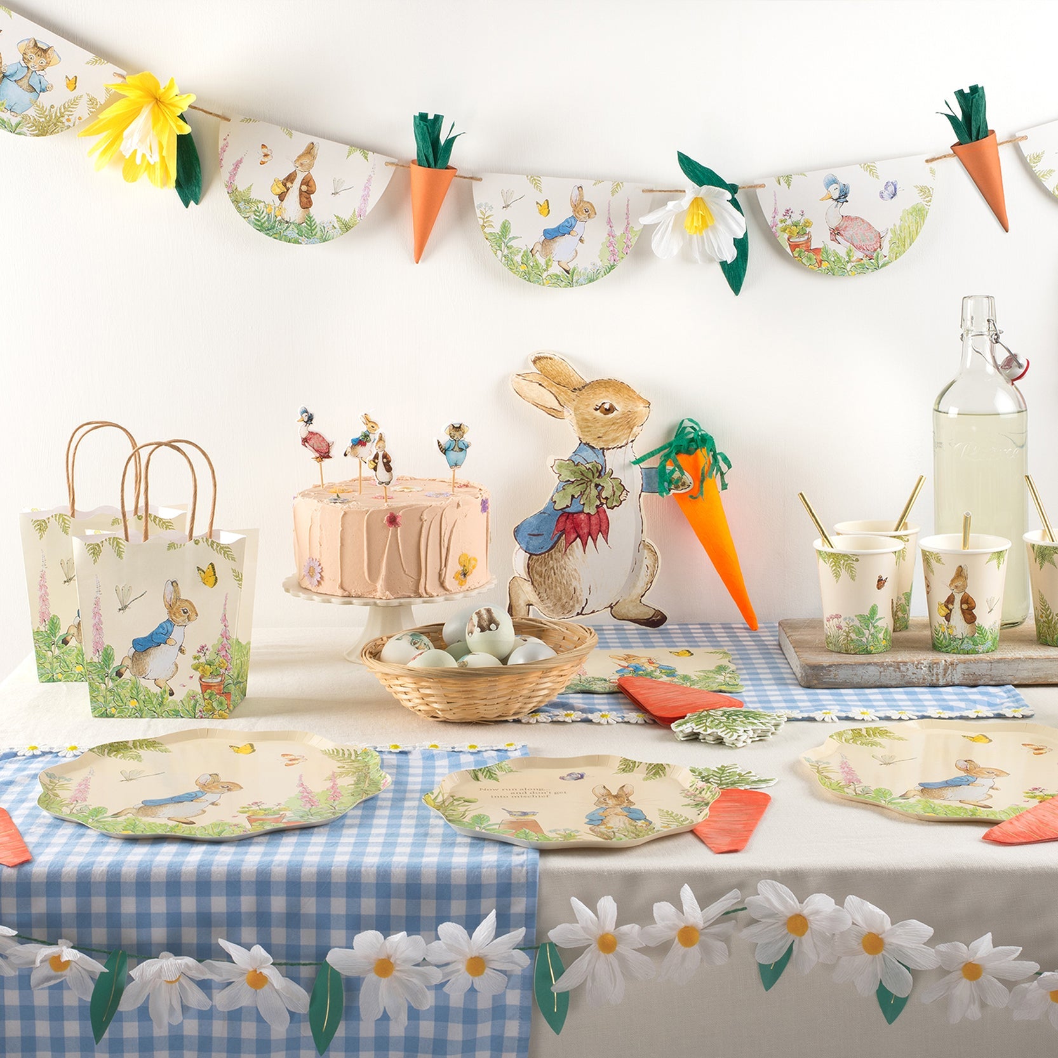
Between point (608, 423) and the wicker basket at pixel (484, 681), what's the distance?
Answer:
~0.39 metres
So which is further, point (608, 423) or the wicker basket?
Answer:
That's point (608, 423).
Who's farther from the camera here, point (888, 803) or the cake stand?
Answer:
The cake stand, by depth.
What's the distance from my viewpoint to the party gift bag at pixel (166, 611)?
Answer:
That's 1.40 metres.
